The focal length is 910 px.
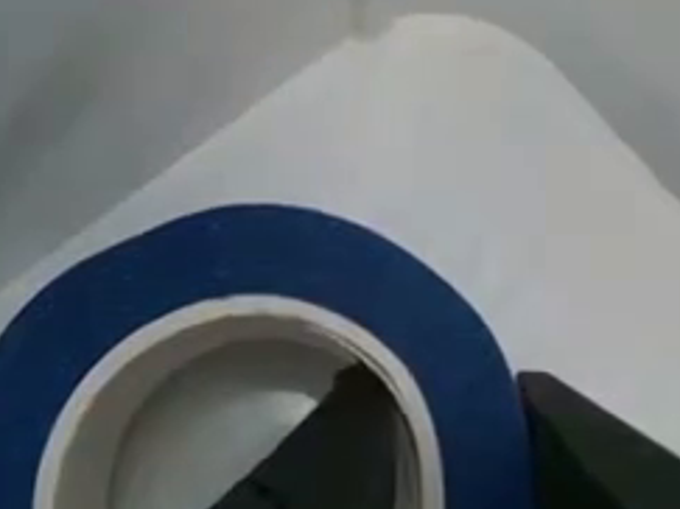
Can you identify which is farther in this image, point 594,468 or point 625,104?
point 625,104

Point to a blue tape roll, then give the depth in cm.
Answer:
(32, 443), 9.5 cm

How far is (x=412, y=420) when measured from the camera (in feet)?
0.309

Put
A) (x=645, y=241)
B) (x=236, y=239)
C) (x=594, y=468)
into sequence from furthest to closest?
(x=645, y=241) → (x=236, y=239) → (x=594, y=468)

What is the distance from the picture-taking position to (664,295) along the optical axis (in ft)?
0.415

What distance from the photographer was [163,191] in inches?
5.10

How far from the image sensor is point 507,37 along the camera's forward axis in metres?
0.136

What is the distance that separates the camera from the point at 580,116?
13.3cm

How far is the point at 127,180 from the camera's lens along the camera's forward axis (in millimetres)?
130

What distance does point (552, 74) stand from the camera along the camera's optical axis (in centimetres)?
13.5

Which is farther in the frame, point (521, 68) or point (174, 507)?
point (521, 68)

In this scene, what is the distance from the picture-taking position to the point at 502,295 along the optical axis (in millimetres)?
126

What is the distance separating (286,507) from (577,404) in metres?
0.036

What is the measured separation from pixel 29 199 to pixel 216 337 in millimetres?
43

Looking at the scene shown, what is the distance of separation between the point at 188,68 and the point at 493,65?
45 mm

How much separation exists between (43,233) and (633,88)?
86 mm

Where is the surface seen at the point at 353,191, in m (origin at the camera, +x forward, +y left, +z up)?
(0.130, -0.002, 0.009)

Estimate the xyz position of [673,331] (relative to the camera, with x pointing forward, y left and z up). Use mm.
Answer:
(125, -46, -11)
